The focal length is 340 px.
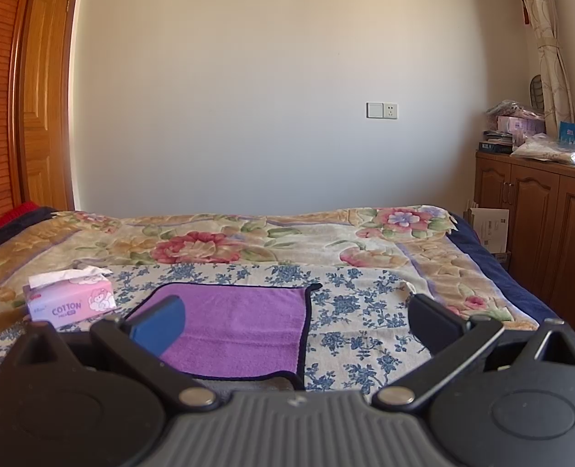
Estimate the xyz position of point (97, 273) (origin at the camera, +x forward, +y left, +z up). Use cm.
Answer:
(48.3, 30.6, -6.8)

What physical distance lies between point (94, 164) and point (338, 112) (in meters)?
1.510

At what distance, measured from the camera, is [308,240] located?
0.938 m

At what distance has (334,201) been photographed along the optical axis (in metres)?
1.835

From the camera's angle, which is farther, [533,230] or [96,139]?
[96,139]

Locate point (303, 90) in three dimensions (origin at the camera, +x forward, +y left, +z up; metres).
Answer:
(1.679, -0.079, 0.755)

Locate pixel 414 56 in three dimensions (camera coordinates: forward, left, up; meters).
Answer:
(1.578, -0.694, 0.967)

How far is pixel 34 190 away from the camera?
1503mm

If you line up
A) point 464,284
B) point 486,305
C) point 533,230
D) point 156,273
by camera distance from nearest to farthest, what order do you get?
point 486,305, point 464,284, point 156,273, point 533,230

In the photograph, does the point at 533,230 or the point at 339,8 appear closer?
the point at 533,230

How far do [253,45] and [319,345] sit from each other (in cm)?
167.5

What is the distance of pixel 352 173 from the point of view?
178.5 centimetres

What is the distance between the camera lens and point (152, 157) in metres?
1.826

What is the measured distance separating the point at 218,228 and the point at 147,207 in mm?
1097

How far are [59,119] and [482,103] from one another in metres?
2.538

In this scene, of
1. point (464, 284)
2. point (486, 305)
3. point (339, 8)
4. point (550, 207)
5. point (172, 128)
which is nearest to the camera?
point (486, 305)

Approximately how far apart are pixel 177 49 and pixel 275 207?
1074 millimetres

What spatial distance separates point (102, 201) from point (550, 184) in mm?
2396

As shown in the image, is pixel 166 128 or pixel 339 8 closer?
pixel 339 8

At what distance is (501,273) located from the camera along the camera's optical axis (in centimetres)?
68.0

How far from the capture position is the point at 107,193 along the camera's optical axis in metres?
1.905

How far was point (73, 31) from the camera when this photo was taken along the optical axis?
61.68 inches

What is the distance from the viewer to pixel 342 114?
170.2 centimetres
